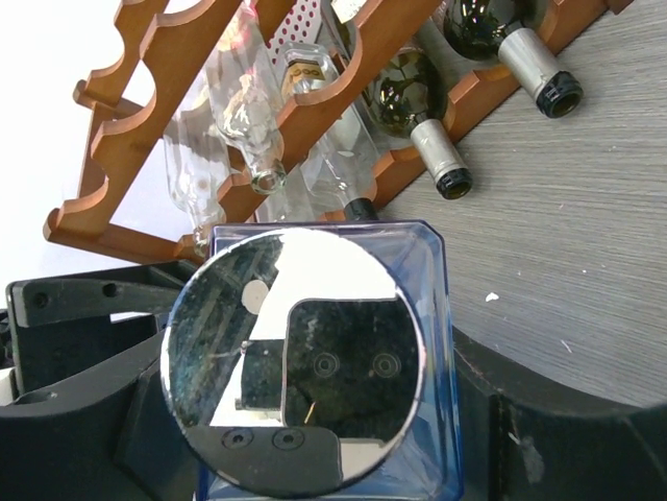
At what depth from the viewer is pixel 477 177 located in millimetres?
385

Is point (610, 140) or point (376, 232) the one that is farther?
point (610, 140)

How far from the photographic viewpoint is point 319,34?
0.546 m

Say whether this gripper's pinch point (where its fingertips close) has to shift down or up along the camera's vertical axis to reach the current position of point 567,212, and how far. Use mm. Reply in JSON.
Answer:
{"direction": "up", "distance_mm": 46}

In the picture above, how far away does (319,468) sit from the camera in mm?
73

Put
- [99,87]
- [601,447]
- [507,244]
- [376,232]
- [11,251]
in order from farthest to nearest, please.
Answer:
[11,251] > [99,87] > [507,244] > [376,232] > [601,447]

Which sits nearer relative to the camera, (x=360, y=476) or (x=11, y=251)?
(x=360, y=476)

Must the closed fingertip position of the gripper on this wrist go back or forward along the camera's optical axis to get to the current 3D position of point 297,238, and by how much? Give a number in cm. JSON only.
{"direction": "back", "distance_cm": 5.9}

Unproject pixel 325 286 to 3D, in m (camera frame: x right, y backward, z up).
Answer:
(-0.002, -0.086, -0.007)

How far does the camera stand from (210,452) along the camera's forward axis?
7.5 cm

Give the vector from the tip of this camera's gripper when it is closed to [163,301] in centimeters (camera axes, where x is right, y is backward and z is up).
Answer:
(-8.7, -9.7, -0.8)

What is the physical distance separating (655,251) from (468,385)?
9.85 inches

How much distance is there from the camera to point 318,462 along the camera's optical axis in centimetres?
7.4

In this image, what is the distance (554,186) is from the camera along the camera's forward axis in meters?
0.331

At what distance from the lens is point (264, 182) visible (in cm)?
36.5

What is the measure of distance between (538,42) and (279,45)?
0.974 feet

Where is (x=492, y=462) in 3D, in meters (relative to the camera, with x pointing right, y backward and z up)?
(0.027, -0.076, -0.036)

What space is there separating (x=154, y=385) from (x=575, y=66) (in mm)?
375

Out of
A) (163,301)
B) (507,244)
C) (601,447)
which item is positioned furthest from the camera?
(507,244)

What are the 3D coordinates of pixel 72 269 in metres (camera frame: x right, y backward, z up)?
(-0.455, -0.769, -0.034)

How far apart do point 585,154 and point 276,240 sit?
0.998 feet

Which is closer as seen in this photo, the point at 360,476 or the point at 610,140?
the point at 360,476

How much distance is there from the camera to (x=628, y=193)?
292mm

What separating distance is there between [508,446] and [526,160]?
1.069 feet

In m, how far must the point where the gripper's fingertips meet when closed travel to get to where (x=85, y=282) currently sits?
0.145

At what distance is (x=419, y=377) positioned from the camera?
8.0 centimetres

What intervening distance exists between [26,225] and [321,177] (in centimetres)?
55.6
